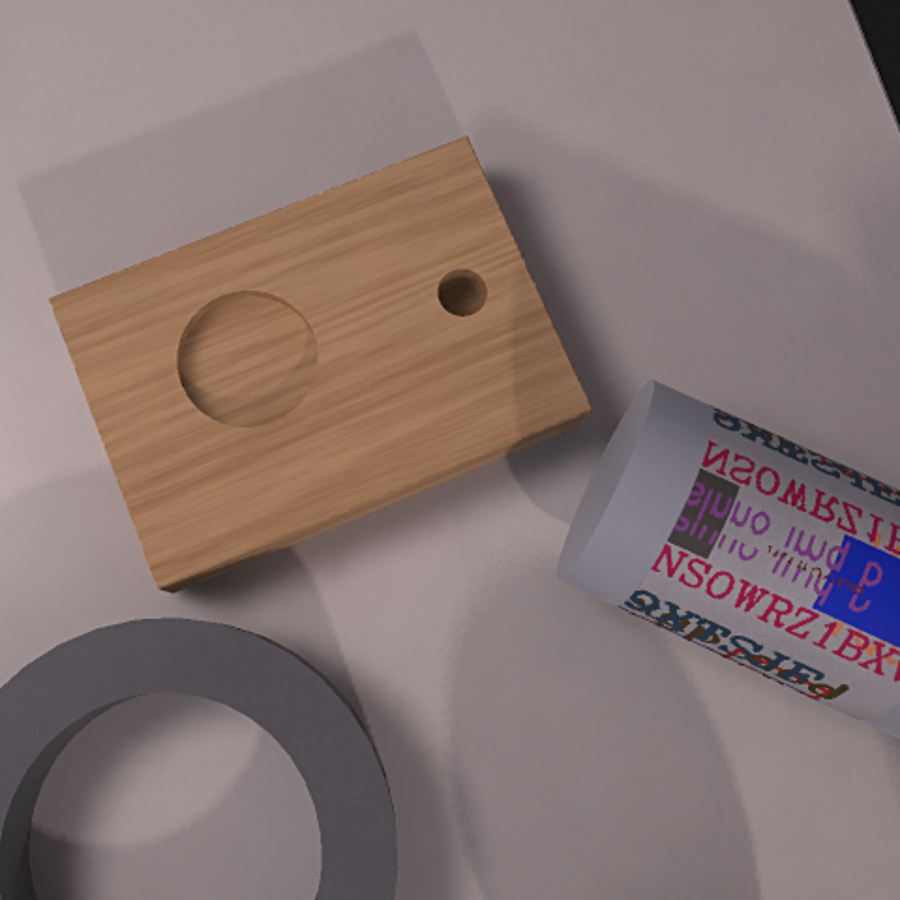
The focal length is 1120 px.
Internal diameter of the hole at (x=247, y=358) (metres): 0.036
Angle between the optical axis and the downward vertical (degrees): 11
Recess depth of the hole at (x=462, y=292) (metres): 0.013
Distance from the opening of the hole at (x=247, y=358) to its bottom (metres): 0.005
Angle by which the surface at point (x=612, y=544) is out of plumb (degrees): 50
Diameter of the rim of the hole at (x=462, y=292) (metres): 0.013
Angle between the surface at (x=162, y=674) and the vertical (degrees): 90
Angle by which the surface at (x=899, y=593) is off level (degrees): 4
